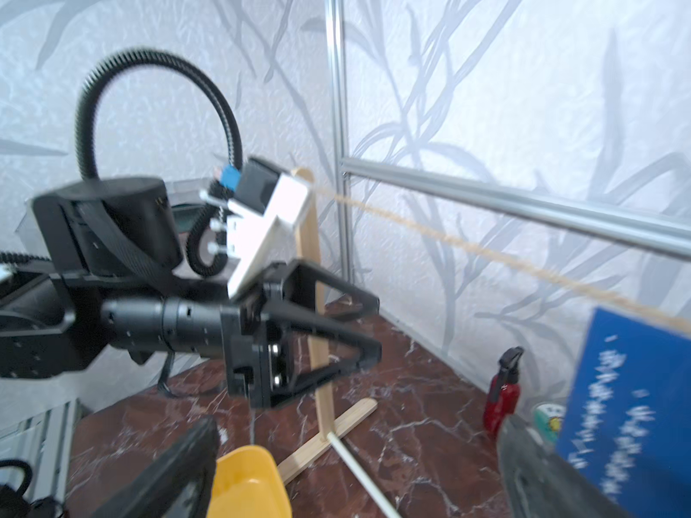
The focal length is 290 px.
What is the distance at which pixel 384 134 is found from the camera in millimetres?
699

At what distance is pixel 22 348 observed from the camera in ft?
0.64

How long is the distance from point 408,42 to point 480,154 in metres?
0.26

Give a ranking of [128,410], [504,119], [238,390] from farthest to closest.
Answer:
[128,410]
[504,119]
[238,390]

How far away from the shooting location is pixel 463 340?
0.68 m

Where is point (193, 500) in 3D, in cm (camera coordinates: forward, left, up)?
(8.2, 4.2, -6.3)

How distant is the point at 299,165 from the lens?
79.2 centimetres

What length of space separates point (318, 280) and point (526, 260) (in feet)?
1.40

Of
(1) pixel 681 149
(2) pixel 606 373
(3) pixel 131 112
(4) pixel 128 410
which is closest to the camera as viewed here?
(2) pixel 606 373

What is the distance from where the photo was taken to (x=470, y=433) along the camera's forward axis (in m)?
0.54

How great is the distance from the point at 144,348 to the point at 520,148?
21.70 inches

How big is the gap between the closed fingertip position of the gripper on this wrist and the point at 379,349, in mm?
100

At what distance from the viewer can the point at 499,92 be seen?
1.540 feet

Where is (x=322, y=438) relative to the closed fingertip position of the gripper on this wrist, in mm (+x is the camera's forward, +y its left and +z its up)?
(431, 44, -251)

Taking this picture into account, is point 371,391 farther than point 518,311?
Yes

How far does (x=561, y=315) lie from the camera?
48.5 cm

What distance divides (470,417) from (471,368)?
13.1 centimetres

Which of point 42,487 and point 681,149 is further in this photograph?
point 42,487

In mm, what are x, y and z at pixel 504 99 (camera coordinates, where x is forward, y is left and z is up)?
(466, -260, 242)

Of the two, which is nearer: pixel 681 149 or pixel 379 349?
pixel 379 349

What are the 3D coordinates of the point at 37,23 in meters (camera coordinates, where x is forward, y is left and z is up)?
(0.470, 0.475, 0.340)

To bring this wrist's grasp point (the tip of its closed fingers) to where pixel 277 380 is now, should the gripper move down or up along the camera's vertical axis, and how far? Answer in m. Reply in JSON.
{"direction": "down", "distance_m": 0.021}

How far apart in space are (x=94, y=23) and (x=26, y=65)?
12.1 cm

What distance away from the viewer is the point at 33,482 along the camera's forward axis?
51.2cm

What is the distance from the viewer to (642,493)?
13.7 centimetres

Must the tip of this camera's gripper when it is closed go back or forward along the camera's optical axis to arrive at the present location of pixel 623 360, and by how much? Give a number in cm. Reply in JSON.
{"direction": "forward", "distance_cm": 4.1}

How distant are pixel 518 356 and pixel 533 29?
1.515 ft
